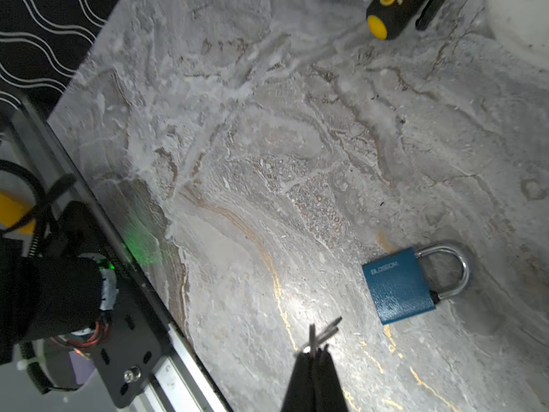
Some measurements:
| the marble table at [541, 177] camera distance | 151 millimeters |
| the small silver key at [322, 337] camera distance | 202 millimeters |
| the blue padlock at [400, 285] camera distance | 169 millimeters |
